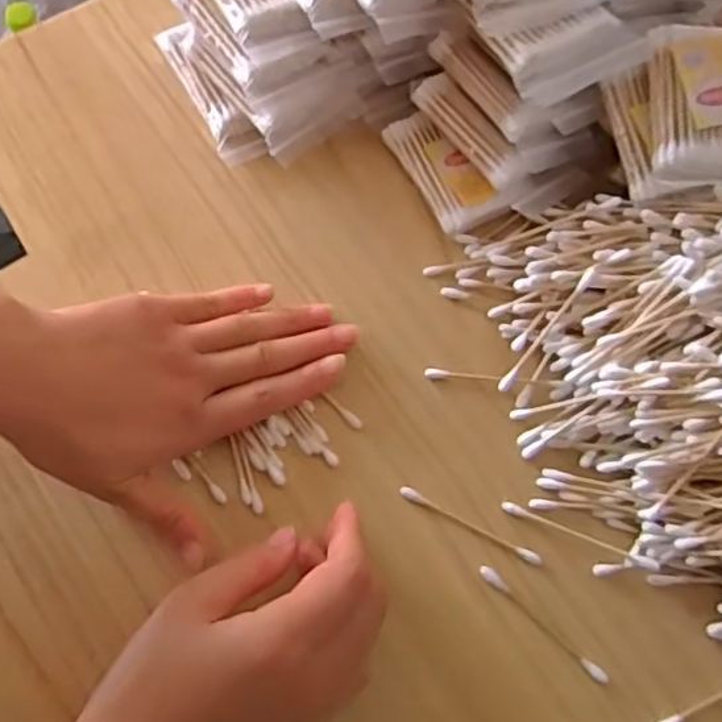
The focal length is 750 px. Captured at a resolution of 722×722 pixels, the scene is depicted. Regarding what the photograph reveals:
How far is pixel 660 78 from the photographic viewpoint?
0.401 meters

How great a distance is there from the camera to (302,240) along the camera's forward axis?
409mm

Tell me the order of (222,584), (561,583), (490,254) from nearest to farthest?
1. (222,584)
2. (561,583)
3. (490,254)

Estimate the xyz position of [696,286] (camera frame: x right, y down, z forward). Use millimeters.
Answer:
(146, -33, 371)

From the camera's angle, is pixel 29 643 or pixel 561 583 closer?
pixel 29 643

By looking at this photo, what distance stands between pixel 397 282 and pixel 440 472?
4.07 inches

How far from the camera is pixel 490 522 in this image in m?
0.376

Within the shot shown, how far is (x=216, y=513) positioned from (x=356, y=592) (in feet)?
0.287

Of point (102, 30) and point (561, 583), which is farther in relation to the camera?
point (102, 30)

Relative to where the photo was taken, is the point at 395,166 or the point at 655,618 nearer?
the point at 655,618

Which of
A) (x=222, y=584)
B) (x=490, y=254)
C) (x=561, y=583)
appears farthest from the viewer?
(x=490, y=254)

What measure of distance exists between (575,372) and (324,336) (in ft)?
0.407

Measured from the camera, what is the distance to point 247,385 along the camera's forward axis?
35.2cm

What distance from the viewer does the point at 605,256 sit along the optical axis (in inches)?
15.59

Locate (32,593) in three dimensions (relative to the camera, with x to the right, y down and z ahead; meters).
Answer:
(-0.150, 0.106, 0.321)

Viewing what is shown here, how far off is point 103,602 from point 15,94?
11.19 inches

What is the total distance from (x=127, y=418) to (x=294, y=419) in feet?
0.295

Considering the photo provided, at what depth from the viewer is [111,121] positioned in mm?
410

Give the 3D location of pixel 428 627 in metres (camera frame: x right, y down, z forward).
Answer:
(0.028, 0.122, 0.352)

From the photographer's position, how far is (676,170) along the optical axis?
1.294ft

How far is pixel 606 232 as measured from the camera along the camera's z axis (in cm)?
40.9

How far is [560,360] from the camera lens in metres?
0.397

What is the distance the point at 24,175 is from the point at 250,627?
0.270 meters
